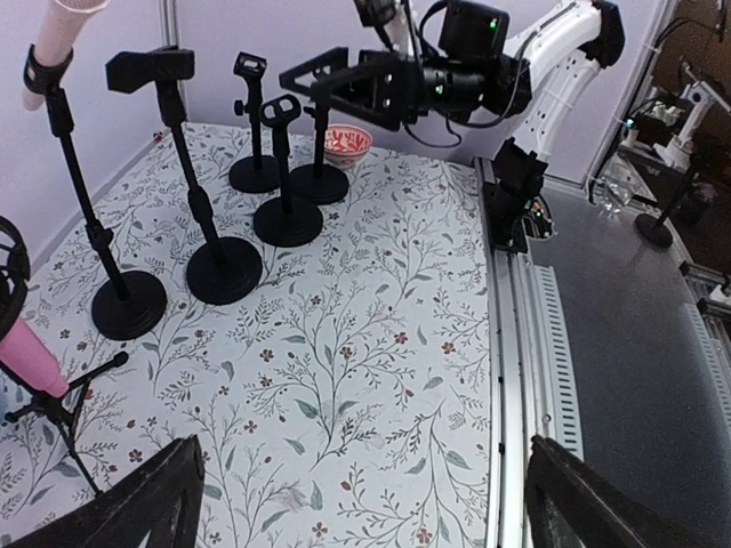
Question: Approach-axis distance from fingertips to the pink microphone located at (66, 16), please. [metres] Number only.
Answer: 0.167

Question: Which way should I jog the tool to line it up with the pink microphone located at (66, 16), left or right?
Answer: left

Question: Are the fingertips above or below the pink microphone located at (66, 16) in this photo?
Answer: below

